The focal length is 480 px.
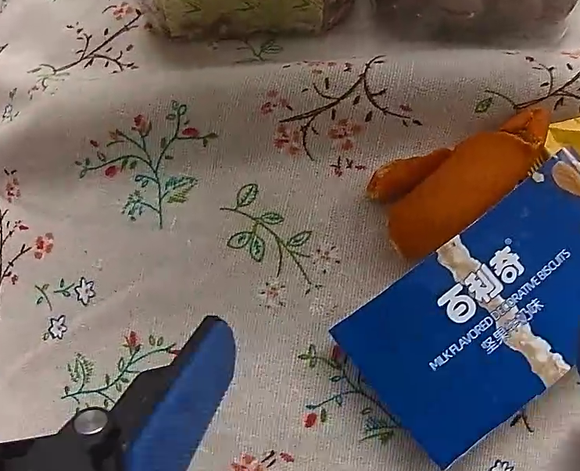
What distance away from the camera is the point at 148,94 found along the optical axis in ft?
0.555

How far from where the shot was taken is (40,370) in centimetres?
15.8

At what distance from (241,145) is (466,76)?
0.084 meters

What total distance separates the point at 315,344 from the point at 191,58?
0.399ft

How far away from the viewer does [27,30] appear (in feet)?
0.685

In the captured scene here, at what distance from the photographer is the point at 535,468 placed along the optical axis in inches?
5.15

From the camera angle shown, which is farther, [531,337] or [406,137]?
[406,137]

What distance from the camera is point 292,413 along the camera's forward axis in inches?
5.73

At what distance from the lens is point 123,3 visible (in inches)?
7.85

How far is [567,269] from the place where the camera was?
12.2 cm

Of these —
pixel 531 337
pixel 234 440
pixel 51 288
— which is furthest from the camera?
pixel 51 288

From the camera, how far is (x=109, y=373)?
0.155m

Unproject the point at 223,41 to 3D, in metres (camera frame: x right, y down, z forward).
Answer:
(-0.030, -0.079, 0.188)

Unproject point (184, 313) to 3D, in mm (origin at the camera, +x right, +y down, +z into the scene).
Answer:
(-36, 26, 158)

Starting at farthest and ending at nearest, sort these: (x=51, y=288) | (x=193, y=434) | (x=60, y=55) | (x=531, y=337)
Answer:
(x=60, y=55), (x=51, y=288), (x=531, y=337), (x=193, y=434)

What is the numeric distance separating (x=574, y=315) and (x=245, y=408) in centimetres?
10.4

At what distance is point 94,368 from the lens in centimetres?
15.6

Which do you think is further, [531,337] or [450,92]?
[450,92]

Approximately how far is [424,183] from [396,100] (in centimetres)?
3.3

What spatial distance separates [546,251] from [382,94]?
77mm

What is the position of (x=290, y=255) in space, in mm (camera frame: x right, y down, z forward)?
(0, 7, 159)

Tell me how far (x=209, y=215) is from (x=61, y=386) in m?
0.084
